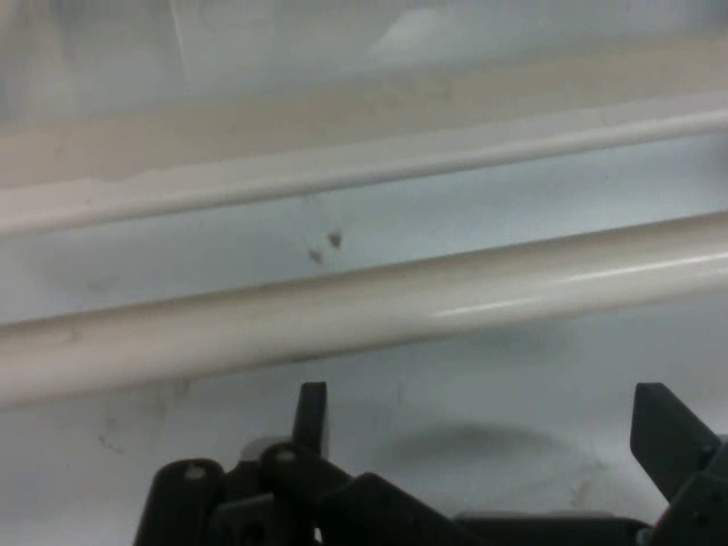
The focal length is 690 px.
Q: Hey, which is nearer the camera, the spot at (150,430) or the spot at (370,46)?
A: the spot at (150,430)
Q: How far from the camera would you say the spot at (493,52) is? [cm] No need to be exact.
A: about 35 cm
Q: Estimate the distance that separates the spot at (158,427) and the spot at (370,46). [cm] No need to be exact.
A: about 21 cm
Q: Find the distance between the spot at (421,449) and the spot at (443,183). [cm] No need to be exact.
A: about 13 cm
